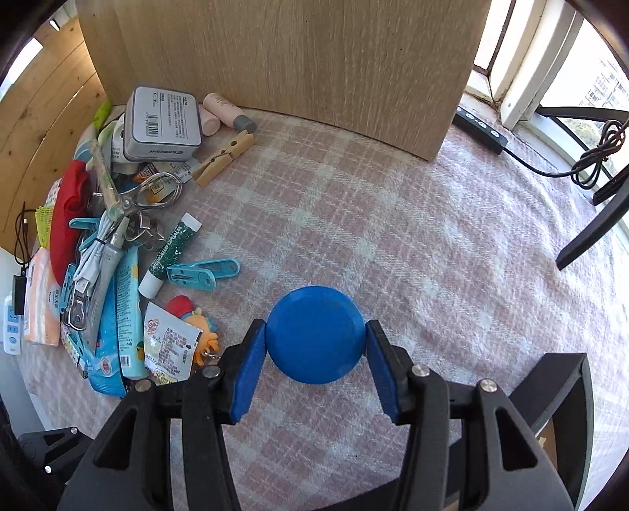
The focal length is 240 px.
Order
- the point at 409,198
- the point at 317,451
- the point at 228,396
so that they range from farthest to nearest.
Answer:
1. the point at 409,198
2. the point at 317,451
3. the point at 228,396

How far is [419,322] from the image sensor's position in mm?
130

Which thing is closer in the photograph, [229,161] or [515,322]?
[515,322]

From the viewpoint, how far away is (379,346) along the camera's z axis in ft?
0.278

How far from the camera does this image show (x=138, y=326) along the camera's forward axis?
0.132 m

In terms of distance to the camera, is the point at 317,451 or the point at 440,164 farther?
the point at 440,164

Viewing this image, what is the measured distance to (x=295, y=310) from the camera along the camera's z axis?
101 millimetres

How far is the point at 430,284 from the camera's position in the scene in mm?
134

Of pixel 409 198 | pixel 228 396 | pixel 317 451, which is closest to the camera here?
pixel 228 396

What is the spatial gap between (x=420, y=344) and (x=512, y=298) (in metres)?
0.078

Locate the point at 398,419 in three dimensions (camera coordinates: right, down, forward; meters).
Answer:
(0.025, 0.046, 0.057)

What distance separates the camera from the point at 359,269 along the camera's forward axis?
0.462 feet

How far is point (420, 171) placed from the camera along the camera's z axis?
0.496ft

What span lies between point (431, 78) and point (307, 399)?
0.655 feet

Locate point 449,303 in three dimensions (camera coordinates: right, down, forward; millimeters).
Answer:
(84, 25, 130)

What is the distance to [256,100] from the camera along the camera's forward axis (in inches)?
6.41

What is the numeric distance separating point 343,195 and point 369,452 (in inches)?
6.60

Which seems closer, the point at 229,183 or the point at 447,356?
the point at 447,356

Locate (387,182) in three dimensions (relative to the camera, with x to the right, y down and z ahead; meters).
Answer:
(0.050, -0.054, 0.152)

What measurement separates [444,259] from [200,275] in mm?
153

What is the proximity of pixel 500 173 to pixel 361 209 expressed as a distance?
0.129 m

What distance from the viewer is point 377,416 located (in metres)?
0.119

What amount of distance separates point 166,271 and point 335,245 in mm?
117
